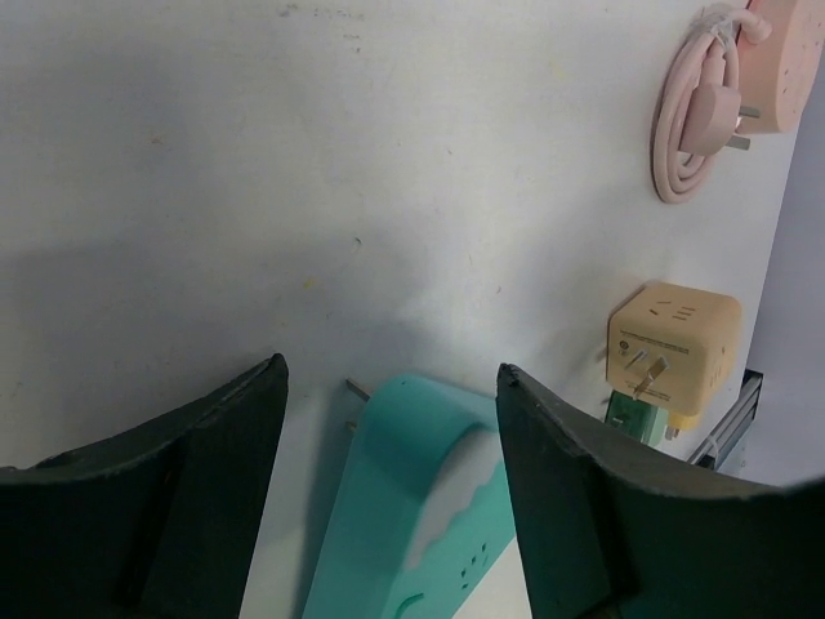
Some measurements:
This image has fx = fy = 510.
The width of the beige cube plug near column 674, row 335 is 7.7 centimeters.
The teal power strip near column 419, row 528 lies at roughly 14.6 centimeters from the camera.
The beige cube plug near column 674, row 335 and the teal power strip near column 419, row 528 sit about 20.0 centimeters from each other.
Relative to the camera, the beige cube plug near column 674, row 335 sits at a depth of 27.7 centimeters.
